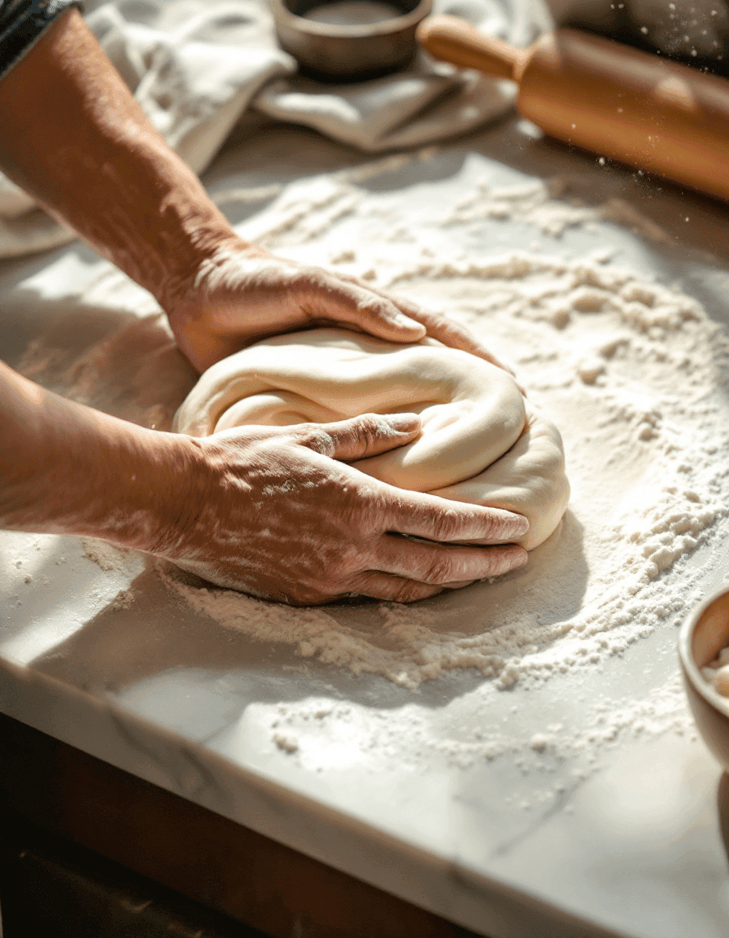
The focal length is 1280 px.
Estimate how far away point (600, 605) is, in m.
0.614
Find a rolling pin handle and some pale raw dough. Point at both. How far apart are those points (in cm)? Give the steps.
Rolling pin handle: pixel (469, 47), depth: about 92.4 cm
Pale raw dough: pixel (393, 382), depth: about 64.4 cm
Offset across the image: about 26.8 cm
Depth offset = 92.4 - 64.4 = 28.0 cm
Straight-line distance = sqrt(offset across the image^2 + depth offset^2) = sqrt(26.8^2 + 28.0^2) = 38.8 cm
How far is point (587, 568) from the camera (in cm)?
63.4
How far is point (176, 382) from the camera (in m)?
0.749
